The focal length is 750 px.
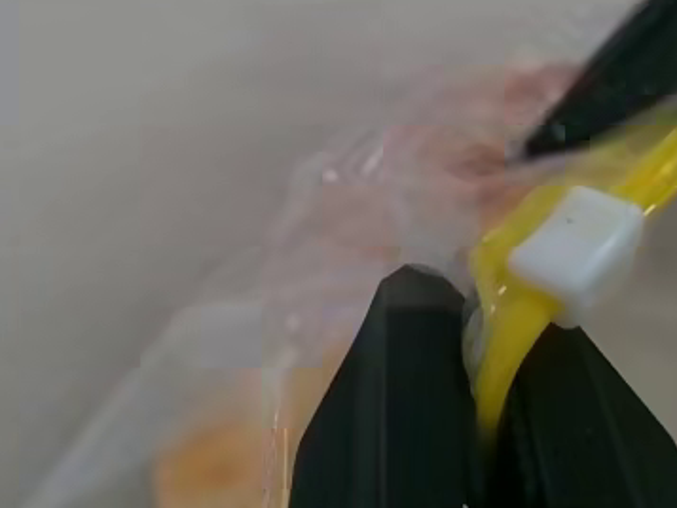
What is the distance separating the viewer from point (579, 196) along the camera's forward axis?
0.08 meters

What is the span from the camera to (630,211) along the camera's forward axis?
0.07 m

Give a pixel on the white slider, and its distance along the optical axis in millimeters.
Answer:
(573, 251), 71 millimeters

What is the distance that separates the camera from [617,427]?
0.06 m

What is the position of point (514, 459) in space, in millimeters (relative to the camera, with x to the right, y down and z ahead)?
(15, 17, 63)

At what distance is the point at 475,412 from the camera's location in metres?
0.07

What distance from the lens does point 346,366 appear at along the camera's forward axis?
2.84 inches

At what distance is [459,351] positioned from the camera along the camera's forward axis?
7.0 centimetres

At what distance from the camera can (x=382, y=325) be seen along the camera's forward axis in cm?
7.3

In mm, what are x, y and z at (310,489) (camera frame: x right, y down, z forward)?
(-2, 19, 63)

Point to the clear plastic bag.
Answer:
(344, 196)

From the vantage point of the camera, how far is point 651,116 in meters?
0.10
